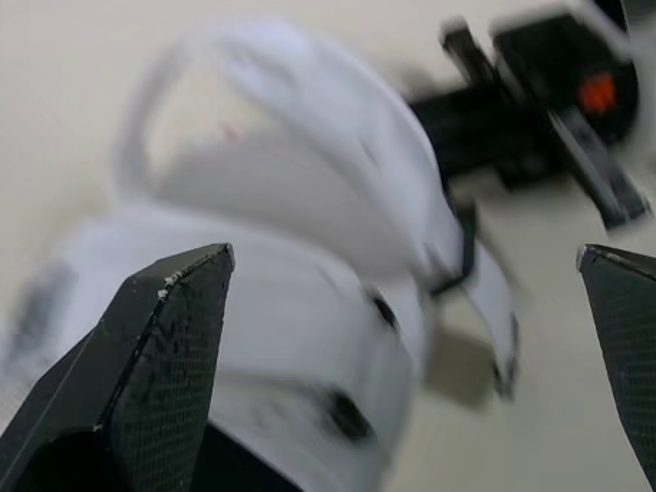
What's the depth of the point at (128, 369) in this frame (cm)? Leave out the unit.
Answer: 6.4
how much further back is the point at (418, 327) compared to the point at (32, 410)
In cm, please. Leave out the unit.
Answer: 7.1
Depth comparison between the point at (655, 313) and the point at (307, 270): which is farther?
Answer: point at (307, 270)
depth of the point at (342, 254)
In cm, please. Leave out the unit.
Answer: 14.1
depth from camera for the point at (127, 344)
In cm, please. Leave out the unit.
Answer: 6.7
